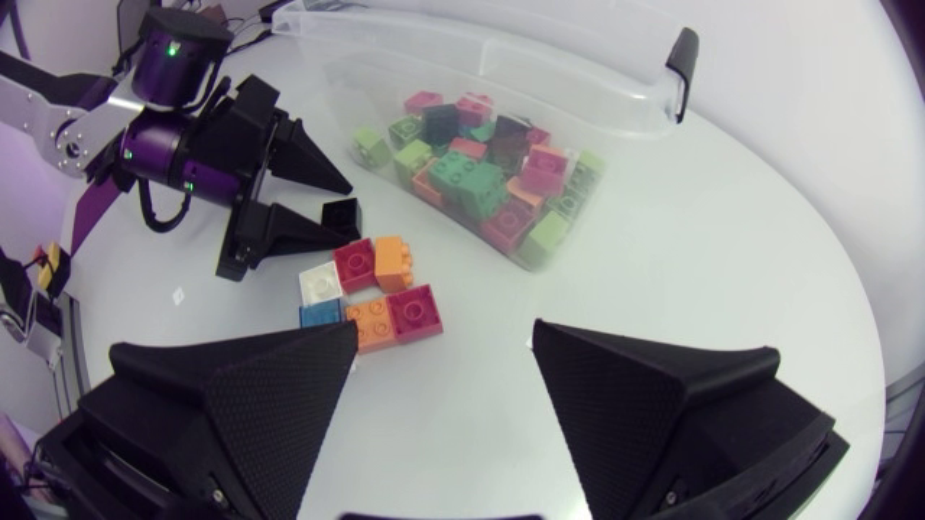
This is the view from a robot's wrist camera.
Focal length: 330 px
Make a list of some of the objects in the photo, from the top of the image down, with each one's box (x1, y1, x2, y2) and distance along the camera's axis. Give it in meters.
- clear plastic bin: [273, 0, 698, 270], 0.142 m
- pink toy block: [405, 91, 444, 116], 0.177 m
- red toy block: [457, 92, 493, 127], 0.153 m
- green toy block: [389, 116, 422, 149], 0.212 m
- green toy block: [467, 121, 496, 143], 0.166 m
- green toy block: [354, 127, 392, 168], 0.277 m
- red toy block: [526, 127, 551, 146], 0.139 m
- red toy block: [449, 137, 487, 162], 0.181 m
- green toy block: [395, 140, 432, 189], 0.246 m
- pink toy block: [520, 146, 568, 195], 0.158 m
- green toy block: [429, 150, 477, 202], 0.227 m
- red toy block: [412, 157, 444, 208], 0.269 m
- green toy block: [458, 163, 509, 221], 0.214 m
- green toy block: [546, 186, 585, 221], 0.164 m
- red toy block: [481, 199, 536, 254], 0.225 m
- green toy block: [517, 211, 569, 267], 0.195 m
- orange toy block: [374, 235, 413, 293], 0.230 m
- red toy block: [332, 238, 376, 293], 0.246 m
- red toy block: [386, 285, 444, 344], 0.225 m
- orange toy block: [345, 298, 397, 354], 0.218 m

